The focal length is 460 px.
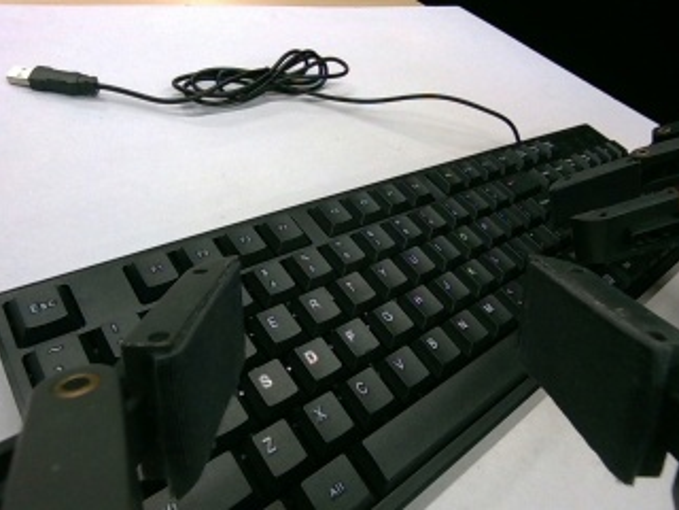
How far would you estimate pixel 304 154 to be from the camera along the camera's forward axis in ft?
0.946

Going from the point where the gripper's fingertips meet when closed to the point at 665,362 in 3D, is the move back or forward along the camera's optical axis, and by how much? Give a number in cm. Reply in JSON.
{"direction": "back", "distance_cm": 5.5}

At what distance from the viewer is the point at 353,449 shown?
15.1 centimetres

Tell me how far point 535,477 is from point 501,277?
0.290 ft

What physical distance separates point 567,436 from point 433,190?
0.456 feet

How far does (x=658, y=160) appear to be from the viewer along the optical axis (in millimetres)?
208

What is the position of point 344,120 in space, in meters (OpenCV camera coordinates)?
(0.004, -0.097, 0.330)

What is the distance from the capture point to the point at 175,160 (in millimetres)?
253

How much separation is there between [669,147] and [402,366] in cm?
16.2

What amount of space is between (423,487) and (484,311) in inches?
3.23

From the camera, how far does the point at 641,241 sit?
19.1 cm

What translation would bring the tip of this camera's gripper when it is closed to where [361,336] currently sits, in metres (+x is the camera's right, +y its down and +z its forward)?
(-0.003, 0.024, 0.062)

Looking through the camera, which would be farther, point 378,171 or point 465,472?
point 378,171

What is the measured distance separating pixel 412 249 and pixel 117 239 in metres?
0.134

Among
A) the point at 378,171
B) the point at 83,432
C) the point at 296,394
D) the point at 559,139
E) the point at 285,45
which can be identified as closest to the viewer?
the point at 83,432

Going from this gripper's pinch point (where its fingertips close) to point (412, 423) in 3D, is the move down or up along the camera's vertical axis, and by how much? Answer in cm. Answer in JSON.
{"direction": "down", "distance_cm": 5.1}

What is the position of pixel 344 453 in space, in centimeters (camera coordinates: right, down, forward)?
(0.2, 6.5, 15.0)

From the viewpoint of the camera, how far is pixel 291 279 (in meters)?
0.189

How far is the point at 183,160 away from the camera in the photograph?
255 millimetres

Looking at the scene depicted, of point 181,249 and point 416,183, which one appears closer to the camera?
point 181,249

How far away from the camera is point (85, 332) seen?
15.2 centimetres

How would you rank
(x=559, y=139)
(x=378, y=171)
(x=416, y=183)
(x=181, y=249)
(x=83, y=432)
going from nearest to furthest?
1. (x=83, y=432)
2. (x=181, y=249)
3. (x=416, y=183)
4. (x=378, y=171)
5. (x=559, y=139)

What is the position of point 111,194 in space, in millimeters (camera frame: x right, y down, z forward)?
(-110, -29, 224)

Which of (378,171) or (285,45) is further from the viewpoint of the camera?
(285,45)

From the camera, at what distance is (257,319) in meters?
0.169

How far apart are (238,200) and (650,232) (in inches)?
7.53

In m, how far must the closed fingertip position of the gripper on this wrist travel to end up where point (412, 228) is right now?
0.118
